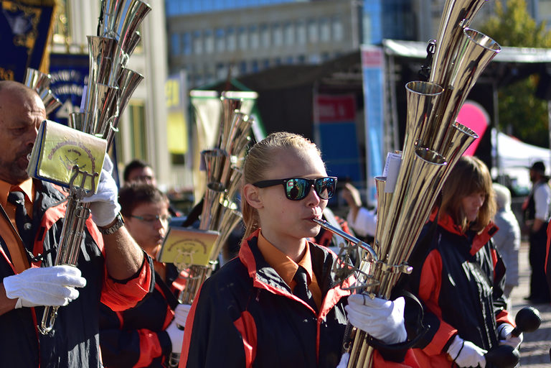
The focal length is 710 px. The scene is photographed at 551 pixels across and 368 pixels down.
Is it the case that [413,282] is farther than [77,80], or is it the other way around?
[77,80]

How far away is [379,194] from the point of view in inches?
76.7

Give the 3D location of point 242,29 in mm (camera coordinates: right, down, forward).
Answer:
(-3093, -14335, 66250)

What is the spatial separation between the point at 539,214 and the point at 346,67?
5360mm

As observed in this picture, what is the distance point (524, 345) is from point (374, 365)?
5.79m

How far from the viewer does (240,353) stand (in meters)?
1.97

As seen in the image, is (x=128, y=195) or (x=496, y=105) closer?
(x=128, y=195)

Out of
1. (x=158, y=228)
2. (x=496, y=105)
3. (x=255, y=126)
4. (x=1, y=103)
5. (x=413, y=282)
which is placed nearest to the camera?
(x=1, y=103)

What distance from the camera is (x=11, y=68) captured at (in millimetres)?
5496

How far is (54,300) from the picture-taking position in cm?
234

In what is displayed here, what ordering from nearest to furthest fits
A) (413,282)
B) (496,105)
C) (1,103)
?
(1,103) < (413,282) < (496,105)

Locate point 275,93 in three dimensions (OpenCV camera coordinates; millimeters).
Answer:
(-8, -2110, 16609)

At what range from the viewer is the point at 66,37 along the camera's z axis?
23.4 ft

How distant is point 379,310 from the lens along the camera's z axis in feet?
6.29

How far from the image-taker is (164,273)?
12.6ft

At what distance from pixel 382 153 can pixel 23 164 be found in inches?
377

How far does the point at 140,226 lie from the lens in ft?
12.6

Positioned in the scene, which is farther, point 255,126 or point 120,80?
point 255,126

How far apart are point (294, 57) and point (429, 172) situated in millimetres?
64725

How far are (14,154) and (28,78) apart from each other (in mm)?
1250

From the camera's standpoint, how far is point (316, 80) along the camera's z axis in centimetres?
1503

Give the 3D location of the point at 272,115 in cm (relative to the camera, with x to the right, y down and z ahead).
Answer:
(-8, -162, 1688)

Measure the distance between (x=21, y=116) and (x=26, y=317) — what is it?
2.34ft
